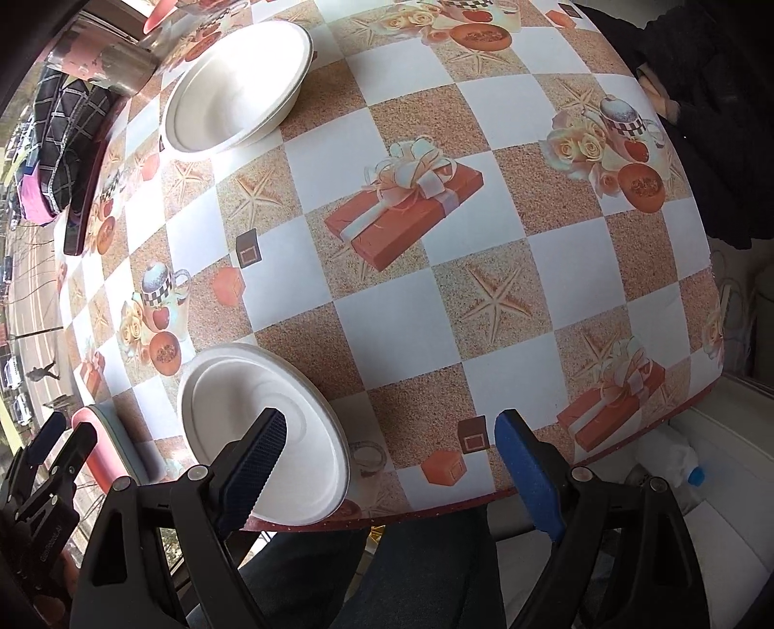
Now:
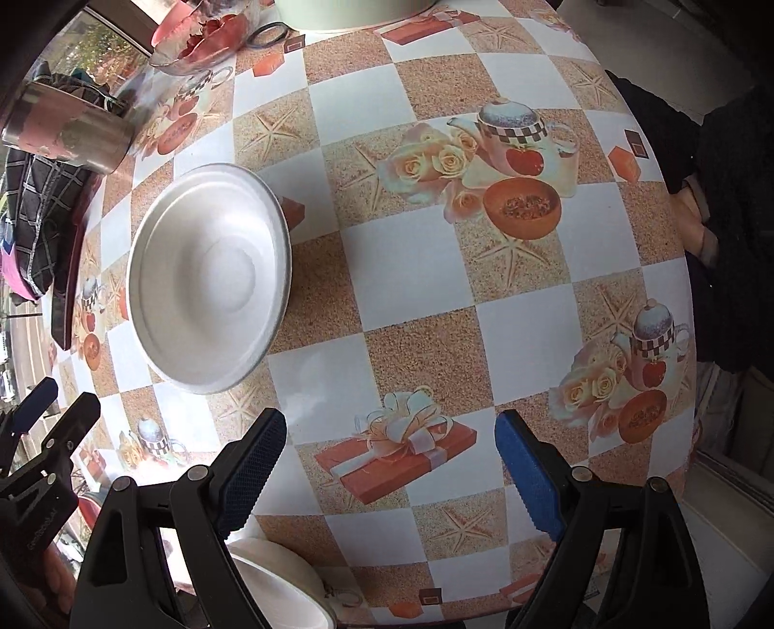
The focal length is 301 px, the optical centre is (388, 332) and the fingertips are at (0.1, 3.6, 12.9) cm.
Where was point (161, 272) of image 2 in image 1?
[195, 108]
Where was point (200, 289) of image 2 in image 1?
[225, 122]
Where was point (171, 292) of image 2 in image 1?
[202, 119]
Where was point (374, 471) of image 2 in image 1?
[387, 225]
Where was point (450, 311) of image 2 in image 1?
[436, 86]
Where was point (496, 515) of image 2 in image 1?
[528, 278]
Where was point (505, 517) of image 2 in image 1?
[539, 284]
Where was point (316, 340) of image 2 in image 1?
[328, 120]
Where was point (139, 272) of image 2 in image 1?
[175, 110]
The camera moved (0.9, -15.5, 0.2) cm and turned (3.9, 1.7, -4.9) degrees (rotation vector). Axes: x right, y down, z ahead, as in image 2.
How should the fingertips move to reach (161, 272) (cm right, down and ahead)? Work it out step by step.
In image 1: (195, 108)
Lens distortion: too large to triangulate
Depth ~ 16.6 cm
Right of the camera ~ -16.1 cm
Down from the camera ~ -4.2 cm
Offset = (right, down, depth) - fingertips = (-16.1, -4.2, 16.6) - (0.1, 3.6, 12.9) = (-16.2, -7.8, 3.7) cm
Would the fingertips close on that exact spot? no
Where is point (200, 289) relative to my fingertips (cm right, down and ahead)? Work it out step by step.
In image 1: (225, 122)
Lens distortion: too large to triangulate
Depth ~ 18.3 cm
Right of the camera ~ -13.5 cm
Down from the camera ~ -3.1 cm
Offset = (right, down, depth) - fingertips = (-13.5, -3.1, 18.3) - (0.1, 3.6, 12.9) = (-13.6, -6.7, 5.4) cm
Would the fingertips close on that exact spot? no
